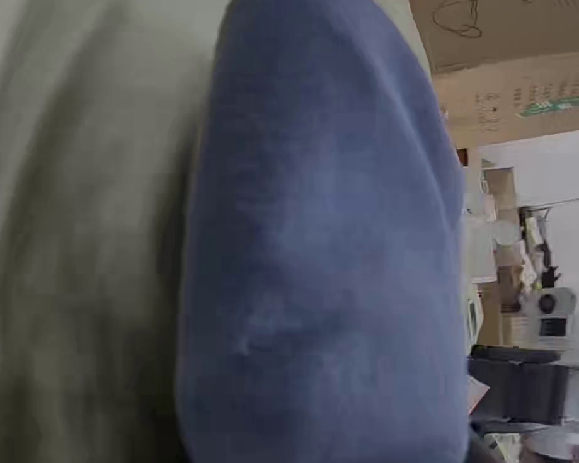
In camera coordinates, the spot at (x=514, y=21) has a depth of 23.8 inches.
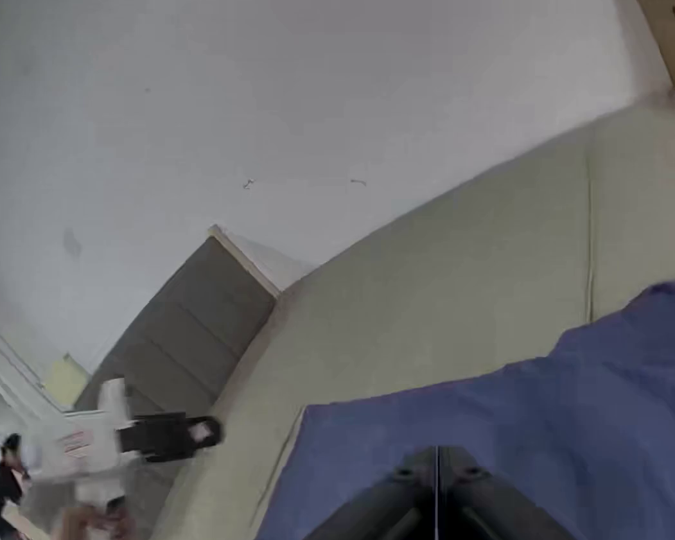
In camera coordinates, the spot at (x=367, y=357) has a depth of 24.1 inches.
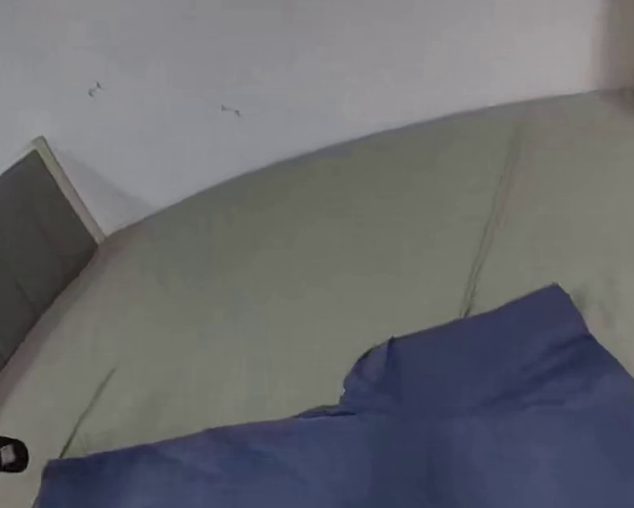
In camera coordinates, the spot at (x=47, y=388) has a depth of 27.8 inches.
